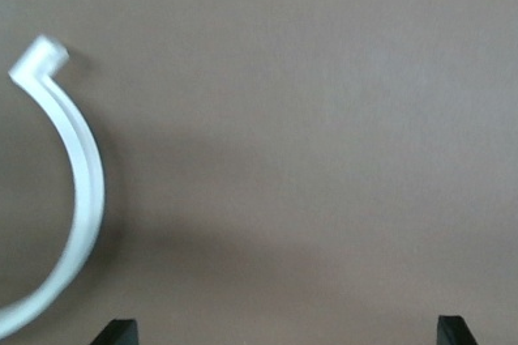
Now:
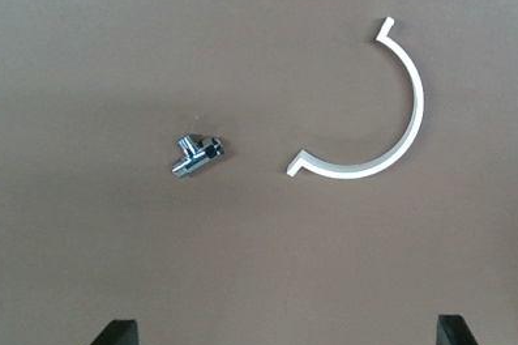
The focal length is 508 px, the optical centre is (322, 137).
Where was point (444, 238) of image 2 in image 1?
out of view
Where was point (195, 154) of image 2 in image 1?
out of view
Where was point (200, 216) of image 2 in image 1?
out of view
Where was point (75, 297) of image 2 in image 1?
out of view
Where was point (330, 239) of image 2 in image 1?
out of view
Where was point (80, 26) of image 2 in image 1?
out of view
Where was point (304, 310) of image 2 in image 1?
out of view
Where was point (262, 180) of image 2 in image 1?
out of view
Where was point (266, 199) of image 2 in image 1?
out of view
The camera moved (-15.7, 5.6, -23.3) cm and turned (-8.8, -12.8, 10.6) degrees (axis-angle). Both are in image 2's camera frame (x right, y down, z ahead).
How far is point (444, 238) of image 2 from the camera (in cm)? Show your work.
Same point in image 1: out of view, so can't triangulate
Depth by eye ≈ 57.3 cm
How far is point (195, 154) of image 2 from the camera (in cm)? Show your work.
Same point in image 1: out of view, so can't triangulate
Depth by eye ≈ 54.6 cm
